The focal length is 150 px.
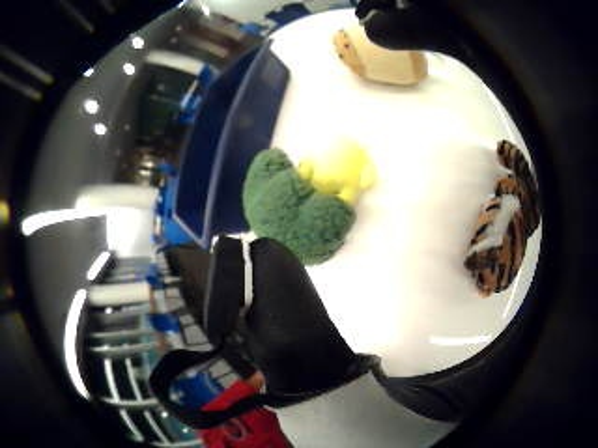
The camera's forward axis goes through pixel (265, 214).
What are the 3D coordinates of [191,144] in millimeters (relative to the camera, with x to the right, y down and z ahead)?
(-201, -190, 341)

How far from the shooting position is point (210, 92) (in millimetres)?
325

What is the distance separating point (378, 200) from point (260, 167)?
0.129 meters

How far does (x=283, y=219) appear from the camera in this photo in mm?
121

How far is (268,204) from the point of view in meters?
0.125

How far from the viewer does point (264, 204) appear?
12.8cm

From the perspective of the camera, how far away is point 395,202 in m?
0.114

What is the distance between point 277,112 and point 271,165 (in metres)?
0.146

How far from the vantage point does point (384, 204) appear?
12.3cm

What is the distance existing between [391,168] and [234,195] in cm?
19.6

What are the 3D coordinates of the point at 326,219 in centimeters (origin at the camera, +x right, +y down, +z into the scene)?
(4.6, 0.4, 10.7)

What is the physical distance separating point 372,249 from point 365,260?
0.015 m

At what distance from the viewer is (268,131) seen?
0.215m

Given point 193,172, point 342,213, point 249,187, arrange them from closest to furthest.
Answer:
point 342,213, point 249,187, point 193,172

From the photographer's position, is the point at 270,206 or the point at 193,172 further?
the point at 193,172

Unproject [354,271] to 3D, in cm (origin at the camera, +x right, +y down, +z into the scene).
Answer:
(10.0, 6.5, 14.1)

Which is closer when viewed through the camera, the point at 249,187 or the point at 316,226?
the point at 316,226

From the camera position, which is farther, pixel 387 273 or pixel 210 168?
pixel 210 168

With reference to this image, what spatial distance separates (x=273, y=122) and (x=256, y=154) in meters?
0.069

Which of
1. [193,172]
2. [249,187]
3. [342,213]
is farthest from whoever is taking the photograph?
[193,172]

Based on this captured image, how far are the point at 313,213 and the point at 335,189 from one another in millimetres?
42

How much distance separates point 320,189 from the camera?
13.4 centimetres

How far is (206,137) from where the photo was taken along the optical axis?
0.359 m
